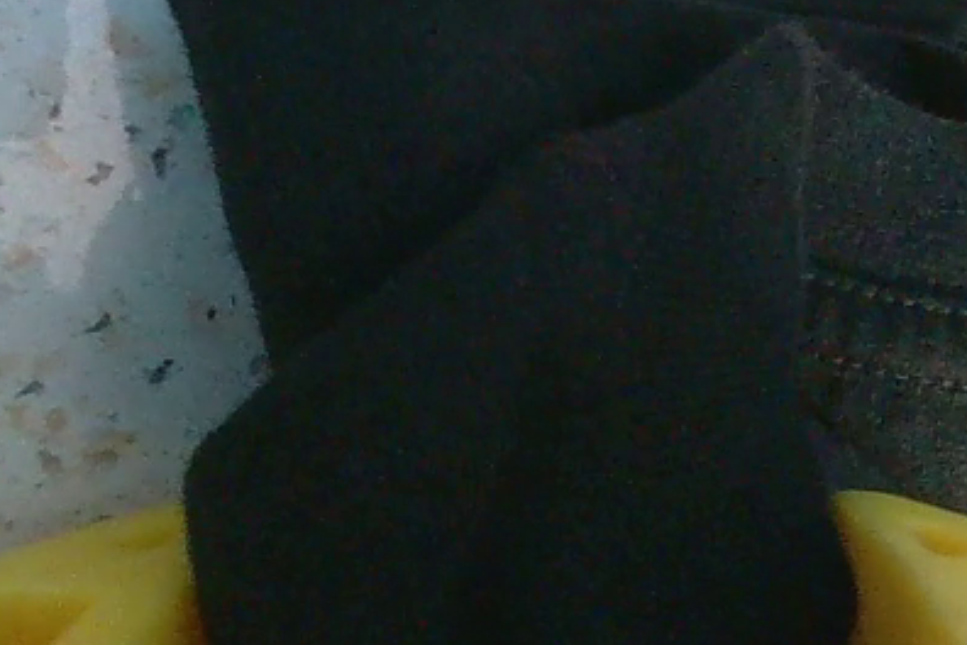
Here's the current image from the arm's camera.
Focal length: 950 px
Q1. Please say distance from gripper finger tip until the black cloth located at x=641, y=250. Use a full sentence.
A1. The separation between the fingertips and the black cloth located at x=641, y=250 measures 33 millimetres.

